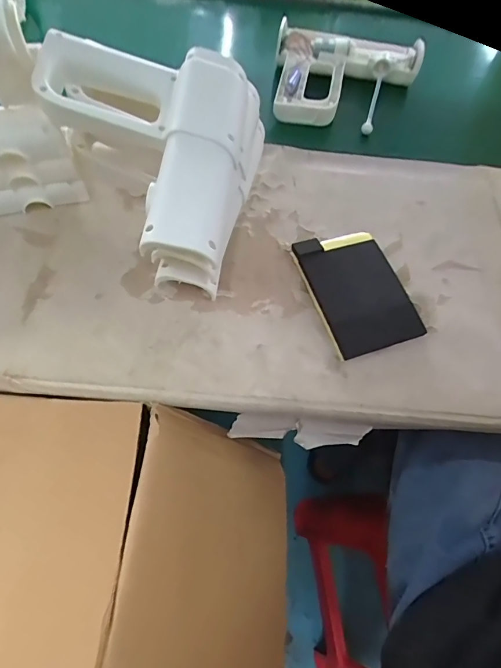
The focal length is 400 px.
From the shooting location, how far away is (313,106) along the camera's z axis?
534 millimetres

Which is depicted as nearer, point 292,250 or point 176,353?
point 176,353

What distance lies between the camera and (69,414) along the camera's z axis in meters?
0.357

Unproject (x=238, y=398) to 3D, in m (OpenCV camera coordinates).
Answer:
(-0.011, 0.059, 0.366)

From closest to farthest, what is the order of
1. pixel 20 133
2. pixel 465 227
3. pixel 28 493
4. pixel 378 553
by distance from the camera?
pixel 28 493 → pixel 20 133 → pixel 465 227 → pixel 378 553

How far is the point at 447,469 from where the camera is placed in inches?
18.07

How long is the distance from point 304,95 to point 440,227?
25.4cm

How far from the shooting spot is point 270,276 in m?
0.429

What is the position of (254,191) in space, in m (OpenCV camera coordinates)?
(0.005, -0.167, 0.470)

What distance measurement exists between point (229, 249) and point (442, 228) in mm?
250

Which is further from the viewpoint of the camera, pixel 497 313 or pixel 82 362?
pixel 497 313

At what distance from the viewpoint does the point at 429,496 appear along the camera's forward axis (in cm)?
45.7

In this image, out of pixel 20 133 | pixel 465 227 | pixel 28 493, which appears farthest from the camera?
pixel 465 227

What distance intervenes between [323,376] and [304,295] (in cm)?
8.9

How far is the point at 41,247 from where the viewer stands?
1.349 feet

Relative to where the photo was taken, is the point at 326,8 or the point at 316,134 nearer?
the point at 316,134

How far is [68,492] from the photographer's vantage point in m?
0.332

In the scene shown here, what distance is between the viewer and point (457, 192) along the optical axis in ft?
1.635

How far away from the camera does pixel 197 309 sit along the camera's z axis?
0.403 meters

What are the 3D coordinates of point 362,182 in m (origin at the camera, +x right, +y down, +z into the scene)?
(0.137, -0.185, 0.492)

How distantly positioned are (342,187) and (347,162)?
5.3cm

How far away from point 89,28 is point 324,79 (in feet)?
1.658

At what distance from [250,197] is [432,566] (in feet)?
1.450
